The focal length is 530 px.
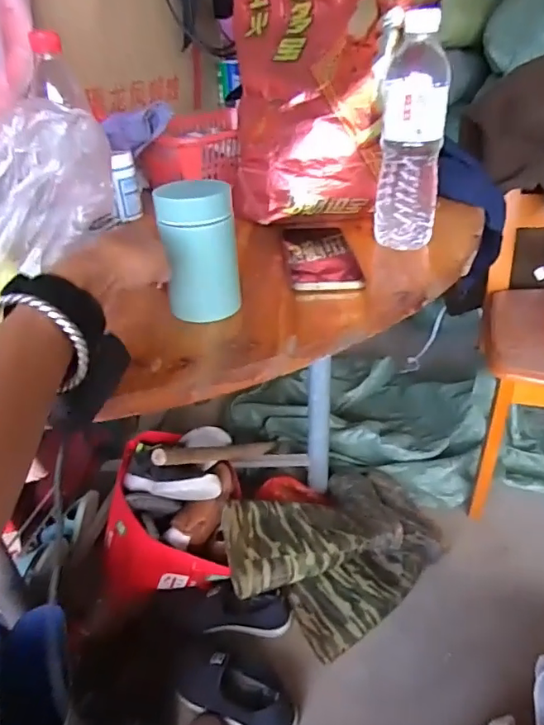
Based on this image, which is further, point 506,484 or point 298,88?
point 506,484

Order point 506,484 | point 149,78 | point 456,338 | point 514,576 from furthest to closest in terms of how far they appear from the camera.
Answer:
point 456,338, point 506,484, point 514,576, point 149,78

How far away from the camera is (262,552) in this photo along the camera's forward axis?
1077 millimetres

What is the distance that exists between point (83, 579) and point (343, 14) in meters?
1.252

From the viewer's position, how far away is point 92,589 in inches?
50.23

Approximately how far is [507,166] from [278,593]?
3.630ft

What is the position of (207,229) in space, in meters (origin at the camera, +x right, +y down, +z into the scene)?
(-0.054, -0.112, 0.442)

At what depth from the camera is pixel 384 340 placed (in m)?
1.992

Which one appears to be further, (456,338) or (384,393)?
(456,338)

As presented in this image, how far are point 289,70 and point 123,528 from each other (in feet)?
3.470

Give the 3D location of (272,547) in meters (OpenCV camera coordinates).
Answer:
(0.001, 0.387, 1.103)

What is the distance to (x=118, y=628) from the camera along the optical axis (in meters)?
1.262

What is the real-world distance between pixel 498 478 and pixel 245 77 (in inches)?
49.04

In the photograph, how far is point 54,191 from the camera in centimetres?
41.0

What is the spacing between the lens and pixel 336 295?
0.536 metres

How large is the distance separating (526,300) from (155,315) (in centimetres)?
116.6

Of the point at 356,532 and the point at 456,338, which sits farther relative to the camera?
the point at 456,338

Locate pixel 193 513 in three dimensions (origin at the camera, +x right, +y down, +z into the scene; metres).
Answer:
(-0.189, 0.361, 1.261)

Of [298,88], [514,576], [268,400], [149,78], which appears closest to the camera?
[298,88]

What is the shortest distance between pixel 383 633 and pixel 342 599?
10.3 centimetres

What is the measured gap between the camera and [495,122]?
1225 mm

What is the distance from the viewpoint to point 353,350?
1930 mm

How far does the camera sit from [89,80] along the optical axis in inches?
34.92
